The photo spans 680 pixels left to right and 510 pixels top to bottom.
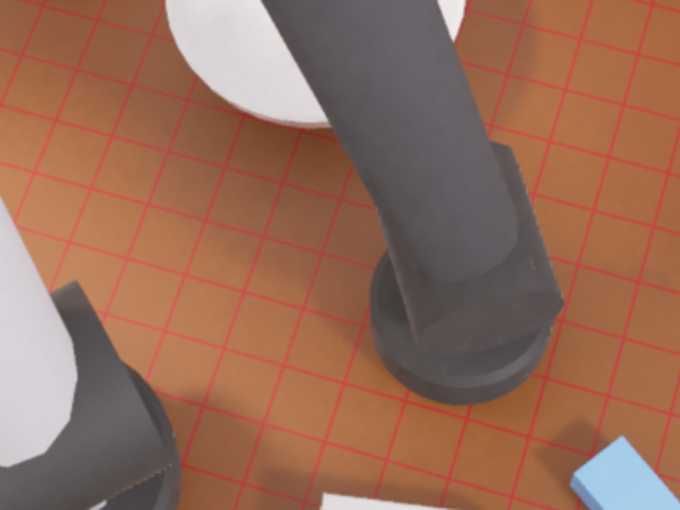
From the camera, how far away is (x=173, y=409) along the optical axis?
0.885 meters

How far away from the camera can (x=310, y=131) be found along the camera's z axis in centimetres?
93.9

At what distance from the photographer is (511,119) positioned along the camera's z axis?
0.938 metres

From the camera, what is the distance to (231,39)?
3.112 feet

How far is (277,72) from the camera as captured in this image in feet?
3.109

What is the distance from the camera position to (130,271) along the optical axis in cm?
91.2

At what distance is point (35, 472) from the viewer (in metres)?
0.749

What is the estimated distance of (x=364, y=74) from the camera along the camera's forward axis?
1.903ft
